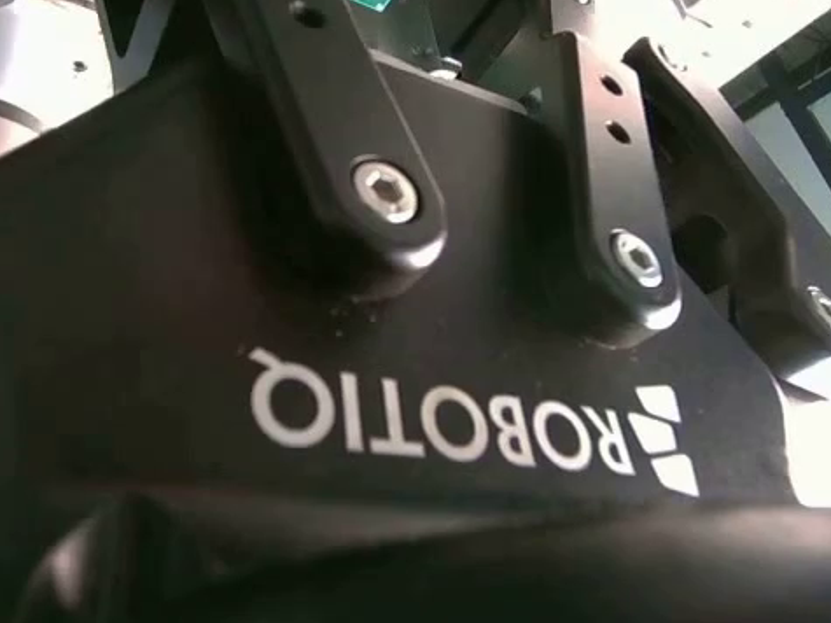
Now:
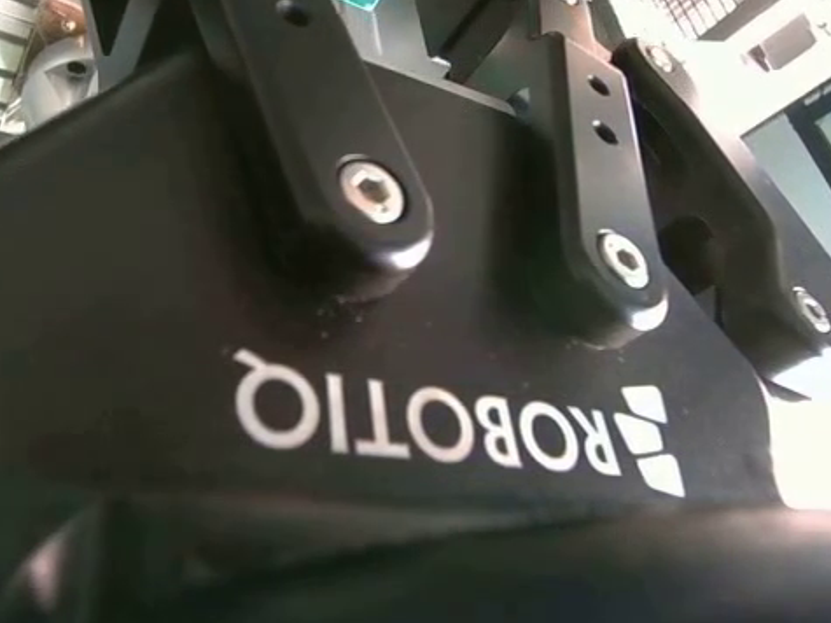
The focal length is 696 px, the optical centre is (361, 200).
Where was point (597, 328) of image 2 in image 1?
moved
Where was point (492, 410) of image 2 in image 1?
moved
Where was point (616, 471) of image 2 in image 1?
moved
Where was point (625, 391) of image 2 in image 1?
moved
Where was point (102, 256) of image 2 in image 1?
moved
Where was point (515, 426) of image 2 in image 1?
moved
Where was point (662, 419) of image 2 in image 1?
moved
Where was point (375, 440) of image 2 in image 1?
moved
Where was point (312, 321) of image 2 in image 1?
moved
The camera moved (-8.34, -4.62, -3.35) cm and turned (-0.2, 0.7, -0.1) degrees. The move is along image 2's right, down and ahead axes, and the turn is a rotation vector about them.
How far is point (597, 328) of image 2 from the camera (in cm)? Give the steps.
Match in image 1: it moved, so can't triangulate
Depth ≈ 8.2 cm
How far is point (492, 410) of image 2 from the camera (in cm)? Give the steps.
Match in image 1: it moved, so can't triangulate
Depth ≈ 7.2 cm
